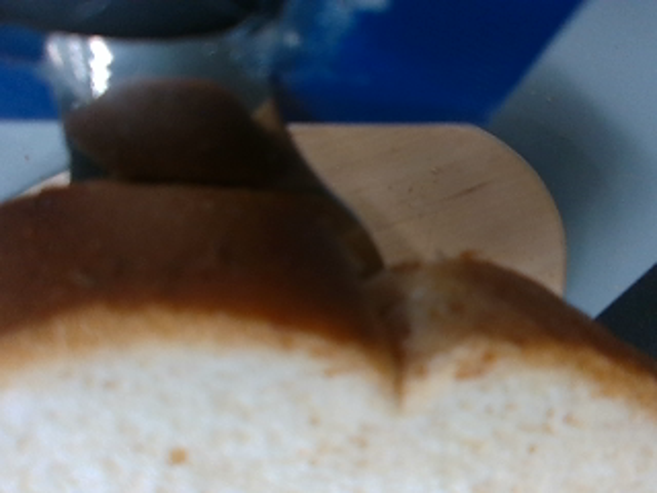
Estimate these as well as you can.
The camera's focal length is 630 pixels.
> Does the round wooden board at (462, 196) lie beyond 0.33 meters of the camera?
No.
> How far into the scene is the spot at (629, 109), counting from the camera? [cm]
About 17.4 centimeters.
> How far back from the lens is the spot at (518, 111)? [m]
About 0.171 meters.
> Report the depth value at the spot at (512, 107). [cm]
About 17.1 centimeters.
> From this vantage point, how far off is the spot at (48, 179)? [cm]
About 16.7 centimeters.
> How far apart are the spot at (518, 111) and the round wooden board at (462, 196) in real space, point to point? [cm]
About 3.0 centimeters.
